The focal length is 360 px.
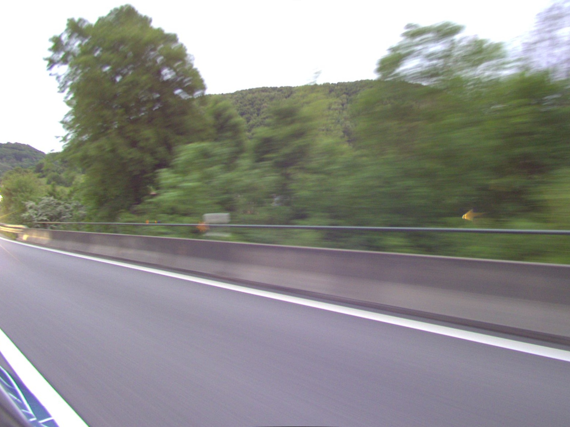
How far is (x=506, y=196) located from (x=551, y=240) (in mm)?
10189

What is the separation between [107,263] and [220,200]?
661 cm

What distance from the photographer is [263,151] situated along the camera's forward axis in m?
21.5

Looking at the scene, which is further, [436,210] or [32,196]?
[32,196]

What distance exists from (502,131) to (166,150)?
22909mm

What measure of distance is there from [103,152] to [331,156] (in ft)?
45.9

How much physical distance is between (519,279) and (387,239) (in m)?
12.3

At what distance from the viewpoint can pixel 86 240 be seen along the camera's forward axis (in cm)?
1514

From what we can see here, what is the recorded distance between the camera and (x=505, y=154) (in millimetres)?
21006

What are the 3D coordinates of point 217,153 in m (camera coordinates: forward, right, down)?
(16.04, -3.02, -2.60)

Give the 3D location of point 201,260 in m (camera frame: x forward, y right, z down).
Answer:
(8.96, -2.07, 1.14)

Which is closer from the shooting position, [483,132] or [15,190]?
[483,132]

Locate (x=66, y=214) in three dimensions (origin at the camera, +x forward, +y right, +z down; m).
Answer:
(42.62, -25.45, 0.10)

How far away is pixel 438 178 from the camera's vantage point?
800 inches

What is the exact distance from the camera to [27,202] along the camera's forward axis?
43469 mm

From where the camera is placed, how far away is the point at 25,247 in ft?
63.6

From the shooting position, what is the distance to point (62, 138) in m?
33.4

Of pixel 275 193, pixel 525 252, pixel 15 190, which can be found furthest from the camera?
pixel 15 190

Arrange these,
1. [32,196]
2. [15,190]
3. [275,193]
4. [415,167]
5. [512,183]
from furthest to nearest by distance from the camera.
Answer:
1. [15,190]
2. [32,196]
3. [275,193]
4. [512,183]
5. [415,167]

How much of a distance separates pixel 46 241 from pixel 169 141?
12.2 meters

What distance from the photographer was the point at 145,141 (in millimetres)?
24870

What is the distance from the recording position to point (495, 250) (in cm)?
1318

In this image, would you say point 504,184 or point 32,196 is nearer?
point 504,184
